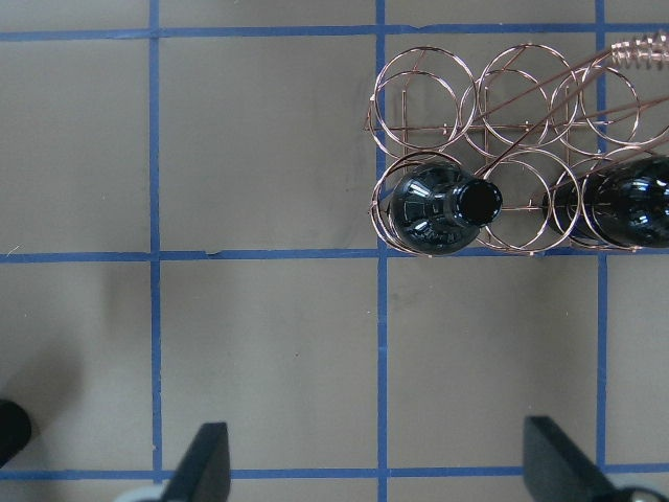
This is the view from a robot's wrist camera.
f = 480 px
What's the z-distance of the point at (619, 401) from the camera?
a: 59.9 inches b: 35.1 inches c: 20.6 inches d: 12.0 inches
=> c
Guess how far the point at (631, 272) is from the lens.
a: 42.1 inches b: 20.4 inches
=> b
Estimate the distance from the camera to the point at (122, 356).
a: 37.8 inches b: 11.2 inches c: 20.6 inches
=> c
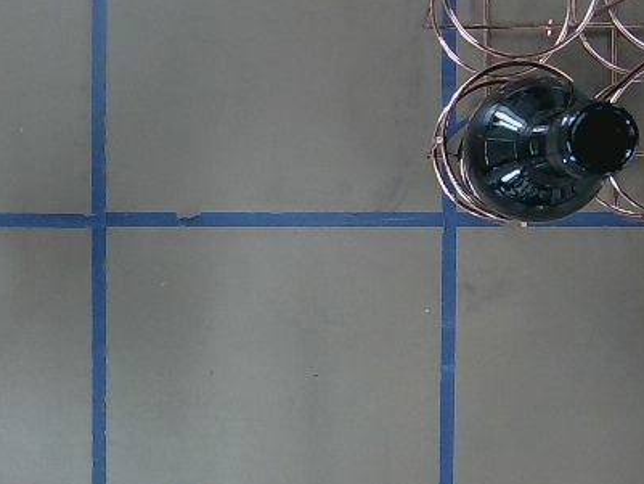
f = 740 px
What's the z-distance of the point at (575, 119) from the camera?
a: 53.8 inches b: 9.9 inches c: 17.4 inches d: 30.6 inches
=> b
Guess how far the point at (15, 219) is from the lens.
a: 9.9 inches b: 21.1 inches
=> b
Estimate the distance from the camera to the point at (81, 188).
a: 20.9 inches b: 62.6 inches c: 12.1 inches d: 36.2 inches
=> a
